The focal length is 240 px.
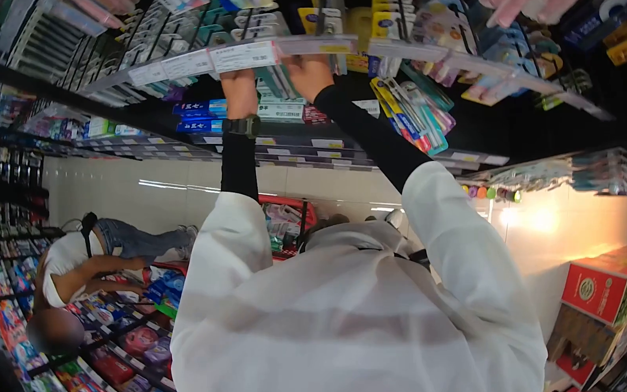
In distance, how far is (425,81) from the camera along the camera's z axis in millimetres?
682

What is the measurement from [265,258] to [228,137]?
22.3 centimetres

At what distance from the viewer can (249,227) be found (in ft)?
1.296

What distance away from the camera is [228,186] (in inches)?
16.19

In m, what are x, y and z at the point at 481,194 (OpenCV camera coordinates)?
(1.008, 0.010, 1.209)

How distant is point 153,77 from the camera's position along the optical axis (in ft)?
1.051

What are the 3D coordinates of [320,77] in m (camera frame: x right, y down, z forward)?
(0.010, -0.181, 0.341)

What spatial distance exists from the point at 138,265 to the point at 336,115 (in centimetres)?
115.7

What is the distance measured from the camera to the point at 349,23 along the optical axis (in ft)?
1.549

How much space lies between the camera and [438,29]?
12.01 inches

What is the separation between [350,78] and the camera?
684mm

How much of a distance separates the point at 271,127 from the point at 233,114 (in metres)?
0.385

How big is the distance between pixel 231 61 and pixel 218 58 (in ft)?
0.066

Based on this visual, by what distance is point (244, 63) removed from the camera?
0.290 metres

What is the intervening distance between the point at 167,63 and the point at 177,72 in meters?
0.029

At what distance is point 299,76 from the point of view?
0.340 m

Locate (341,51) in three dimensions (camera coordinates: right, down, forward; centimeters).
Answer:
(3.5, -19.0, 27.8)
